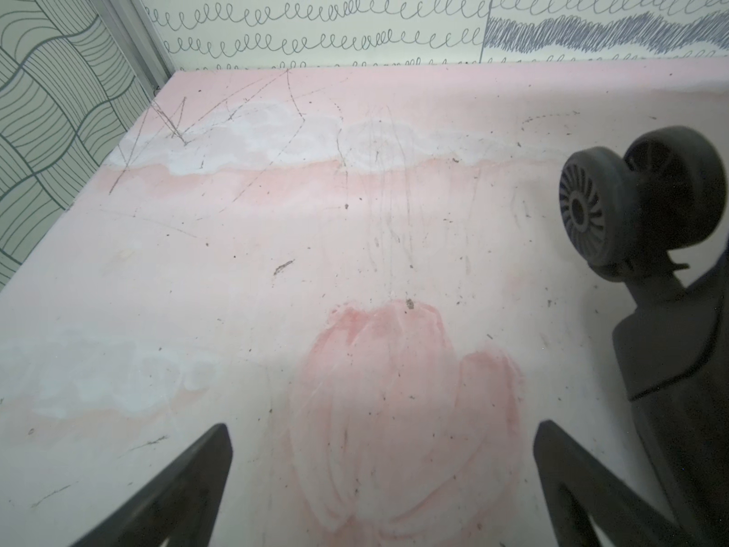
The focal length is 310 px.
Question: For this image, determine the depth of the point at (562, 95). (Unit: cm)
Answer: roughly 28.5 centimetres

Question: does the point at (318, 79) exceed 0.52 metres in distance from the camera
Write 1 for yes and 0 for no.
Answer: 0

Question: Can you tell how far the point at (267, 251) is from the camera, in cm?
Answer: roughly 20.2 centimetres

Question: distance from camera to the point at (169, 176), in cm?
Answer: roughly 26.1 centimetres

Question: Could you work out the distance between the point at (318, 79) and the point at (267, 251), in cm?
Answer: roughly 24.0 centimetres

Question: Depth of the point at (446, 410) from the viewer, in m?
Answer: roughly 0.146 metres

